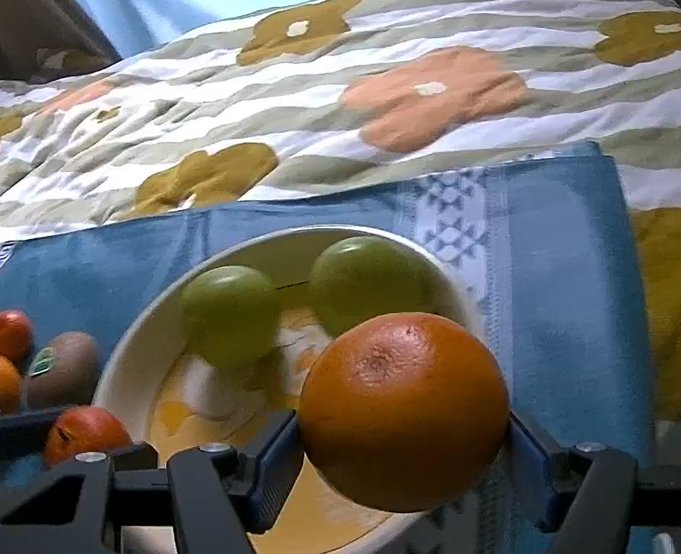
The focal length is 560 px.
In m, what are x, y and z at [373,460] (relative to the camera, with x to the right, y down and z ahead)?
(0.007, 0.039, 0.117)

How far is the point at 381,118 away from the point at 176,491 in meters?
0.78

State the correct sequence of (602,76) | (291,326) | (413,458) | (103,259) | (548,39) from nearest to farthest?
(413,458) < (291,326) < (103,259) < (602,76) < (548,39)

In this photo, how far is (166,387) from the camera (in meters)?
0.30

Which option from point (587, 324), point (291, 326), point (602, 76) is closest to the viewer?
point (587, 324)

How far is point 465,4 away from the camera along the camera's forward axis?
99.7 cm

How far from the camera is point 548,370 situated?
247mm

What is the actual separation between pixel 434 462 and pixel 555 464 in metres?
0.03

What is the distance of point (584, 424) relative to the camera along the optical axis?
0.22 meters

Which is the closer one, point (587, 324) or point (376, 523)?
point (376, 523)

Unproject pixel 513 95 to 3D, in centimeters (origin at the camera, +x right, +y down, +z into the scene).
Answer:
(24.6, -26.4, 76.5)

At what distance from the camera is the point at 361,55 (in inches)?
38.59

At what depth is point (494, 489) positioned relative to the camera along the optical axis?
218 millimetres

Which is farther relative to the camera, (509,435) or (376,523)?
(376,523)

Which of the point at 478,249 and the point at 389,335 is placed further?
the point at 478,249

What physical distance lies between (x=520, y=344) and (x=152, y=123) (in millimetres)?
983

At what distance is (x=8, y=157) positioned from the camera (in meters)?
1.15

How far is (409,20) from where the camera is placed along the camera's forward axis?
1.01 m

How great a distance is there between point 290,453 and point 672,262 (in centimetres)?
49.3

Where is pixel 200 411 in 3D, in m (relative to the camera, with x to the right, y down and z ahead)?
(-0.075, 0.070, 0.289)

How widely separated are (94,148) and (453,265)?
0.96 meters

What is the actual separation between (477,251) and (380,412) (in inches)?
8.56

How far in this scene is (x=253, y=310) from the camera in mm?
277
